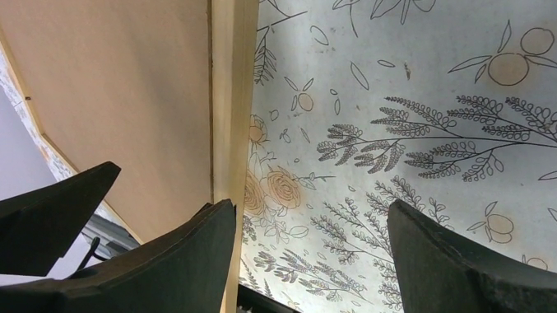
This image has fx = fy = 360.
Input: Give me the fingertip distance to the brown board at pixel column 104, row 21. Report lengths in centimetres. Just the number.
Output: 19.8
